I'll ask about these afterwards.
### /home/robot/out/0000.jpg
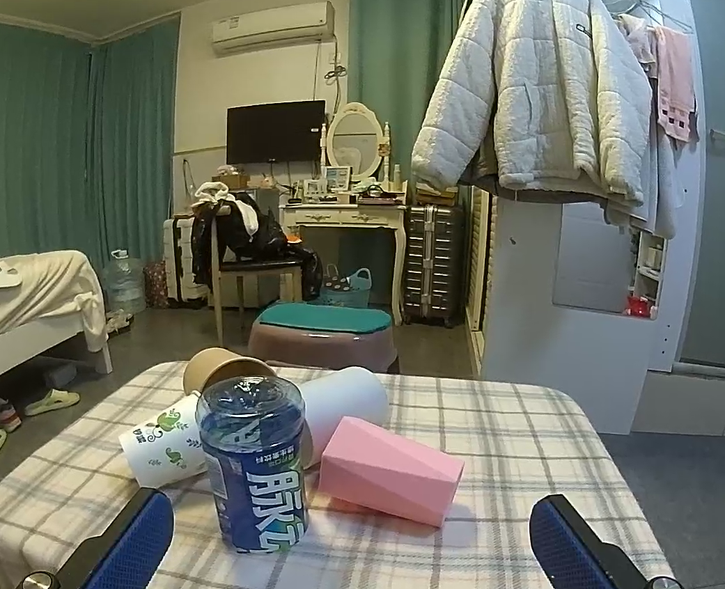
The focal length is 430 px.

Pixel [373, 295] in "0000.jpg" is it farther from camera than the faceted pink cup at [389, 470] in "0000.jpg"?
yes
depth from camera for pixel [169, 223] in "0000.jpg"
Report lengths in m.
around 2.77 m
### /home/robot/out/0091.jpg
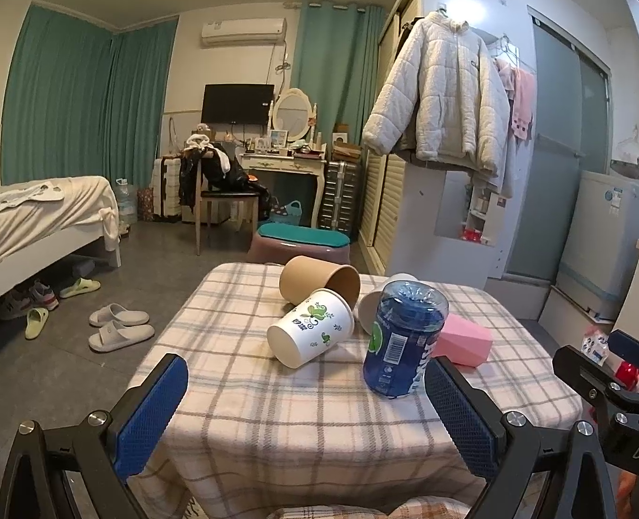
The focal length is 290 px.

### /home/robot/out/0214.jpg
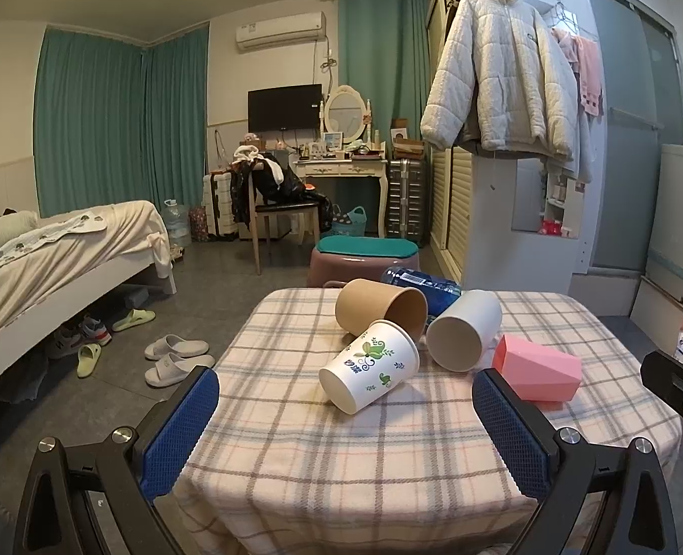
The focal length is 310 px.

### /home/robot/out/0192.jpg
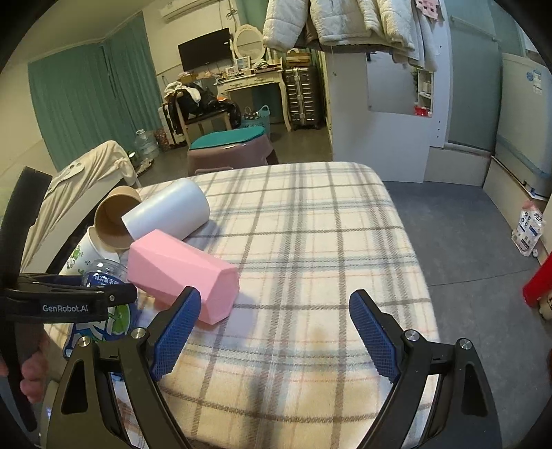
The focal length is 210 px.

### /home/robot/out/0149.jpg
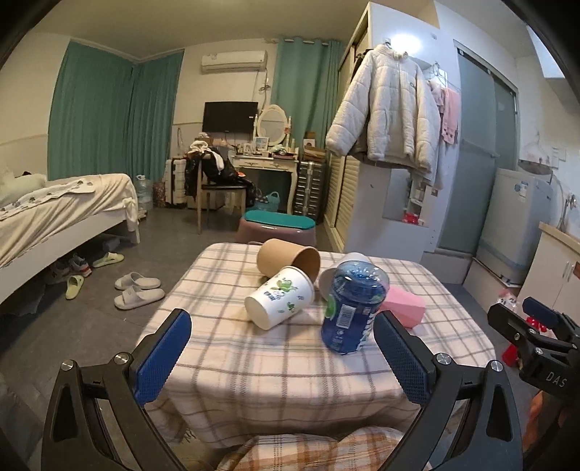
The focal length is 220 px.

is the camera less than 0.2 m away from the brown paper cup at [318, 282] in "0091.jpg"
no
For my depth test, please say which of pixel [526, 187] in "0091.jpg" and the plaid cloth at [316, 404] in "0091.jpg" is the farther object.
pixel [526, 187] in "0091.jpg"
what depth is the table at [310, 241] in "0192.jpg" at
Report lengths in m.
around 0.22 m
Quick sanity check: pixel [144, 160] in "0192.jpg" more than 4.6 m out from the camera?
no
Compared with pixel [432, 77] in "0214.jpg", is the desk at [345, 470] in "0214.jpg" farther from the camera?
no
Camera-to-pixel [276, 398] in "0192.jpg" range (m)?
around 0.12 m
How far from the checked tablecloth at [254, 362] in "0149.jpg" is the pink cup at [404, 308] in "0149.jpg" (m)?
around 0.23 m
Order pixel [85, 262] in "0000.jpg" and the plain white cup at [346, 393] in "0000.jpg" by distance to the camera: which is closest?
the plain white cup at [346, 393] in "0000.jpg"
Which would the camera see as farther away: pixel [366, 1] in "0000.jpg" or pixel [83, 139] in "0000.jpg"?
pixel [83, 139] in "0000.jpg"
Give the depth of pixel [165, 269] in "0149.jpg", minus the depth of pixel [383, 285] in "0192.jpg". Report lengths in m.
1.15 m
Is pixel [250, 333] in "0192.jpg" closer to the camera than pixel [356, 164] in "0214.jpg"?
yes
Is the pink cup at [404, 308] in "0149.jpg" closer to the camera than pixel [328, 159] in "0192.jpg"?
yes
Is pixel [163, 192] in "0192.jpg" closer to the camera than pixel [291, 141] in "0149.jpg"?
yes
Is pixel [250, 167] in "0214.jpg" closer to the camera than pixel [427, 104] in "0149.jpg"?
no
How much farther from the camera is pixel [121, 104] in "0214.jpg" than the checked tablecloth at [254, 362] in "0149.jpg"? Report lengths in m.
2.14 m
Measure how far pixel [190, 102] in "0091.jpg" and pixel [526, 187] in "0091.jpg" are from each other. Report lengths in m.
around 3.10 m
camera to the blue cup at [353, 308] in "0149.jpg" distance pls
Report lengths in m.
around 0.24 m
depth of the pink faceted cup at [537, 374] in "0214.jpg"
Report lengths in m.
around 0.25 m
